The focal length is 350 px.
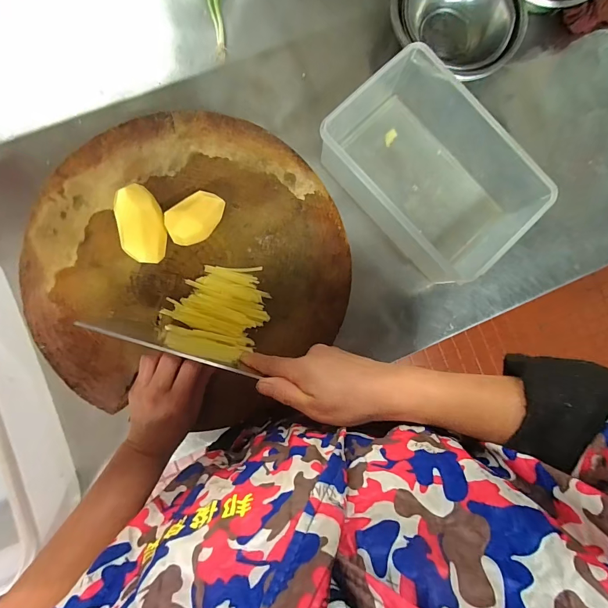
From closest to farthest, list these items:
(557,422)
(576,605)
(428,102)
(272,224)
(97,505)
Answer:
(576,605) → (557,422) → (97,505) → (272,224) → (428,102)

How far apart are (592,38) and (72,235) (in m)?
0.908

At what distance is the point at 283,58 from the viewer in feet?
1.909

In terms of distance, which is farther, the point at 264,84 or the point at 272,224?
the point at 264,84

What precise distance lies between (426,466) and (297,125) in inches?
21.24

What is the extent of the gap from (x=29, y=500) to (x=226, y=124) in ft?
1.669

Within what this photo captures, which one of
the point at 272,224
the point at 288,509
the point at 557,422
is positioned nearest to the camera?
the point at 288,509

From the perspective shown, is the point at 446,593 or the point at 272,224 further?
the point at 272,224

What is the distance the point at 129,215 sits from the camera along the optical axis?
0.412m

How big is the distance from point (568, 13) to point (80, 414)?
102.3 cm

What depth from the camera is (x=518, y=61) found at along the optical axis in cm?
60.1

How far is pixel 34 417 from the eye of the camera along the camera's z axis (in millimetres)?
462

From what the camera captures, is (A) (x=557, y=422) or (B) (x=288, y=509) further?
(A) (x=557, y=422)

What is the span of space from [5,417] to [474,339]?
55.48 inches

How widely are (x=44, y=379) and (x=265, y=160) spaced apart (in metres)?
0.437

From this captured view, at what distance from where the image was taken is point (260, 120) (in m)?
0.578

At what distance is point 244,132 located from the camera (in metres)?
0.468

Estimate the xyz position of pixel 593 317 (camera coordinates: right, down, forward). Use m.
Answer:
(1.178, 0.056, 1.442)

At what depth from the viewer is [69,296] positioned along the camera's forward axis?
1.420 feet

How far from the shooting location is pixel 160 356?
382mm

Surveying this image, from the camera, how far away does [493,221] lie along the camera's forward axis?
0.582 meters

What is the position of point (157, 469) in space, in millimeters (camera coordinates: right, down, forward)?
(-161, 183, 391)

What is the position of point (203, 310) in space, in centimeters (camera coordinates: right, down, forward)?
(-12.1, 0.7, 42.9)
